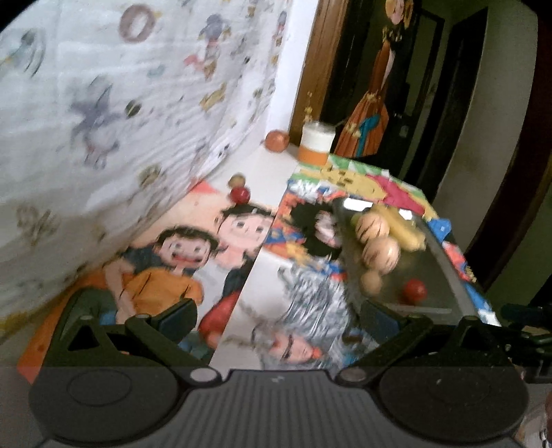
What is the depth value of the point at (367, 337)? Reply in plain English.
About 23 centimetres from the camera.

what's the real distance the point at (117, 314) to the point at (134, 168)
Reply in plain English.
Approximately 13 centimetres.

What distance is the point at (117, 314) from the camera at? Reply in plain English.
Roughly 19 centimetres from the viewpoint.

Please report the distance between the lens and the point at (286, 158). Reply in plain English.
64 centimetres.

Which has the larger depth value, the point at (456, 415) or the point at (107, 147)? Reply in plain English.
The point at (107, 147) is further away.

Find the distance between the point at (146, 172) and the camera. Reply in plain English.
It's about 22 centimetres away.

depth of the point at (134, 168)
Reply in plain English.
20 centimetres, roughly.

